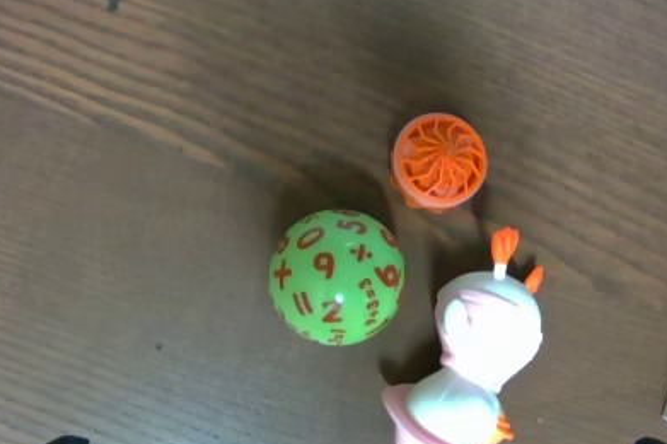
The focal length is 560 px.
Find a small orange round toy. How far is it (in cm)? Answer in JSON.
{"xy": [439, 152], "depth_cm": 29.7}
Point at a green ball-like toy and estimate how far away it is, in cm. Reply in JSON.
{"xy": [336, 262], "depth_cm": 24.2}
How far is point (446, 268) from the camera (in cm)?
31.6
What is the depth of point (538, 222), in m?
0.327
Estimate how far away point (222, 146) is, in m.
0.309
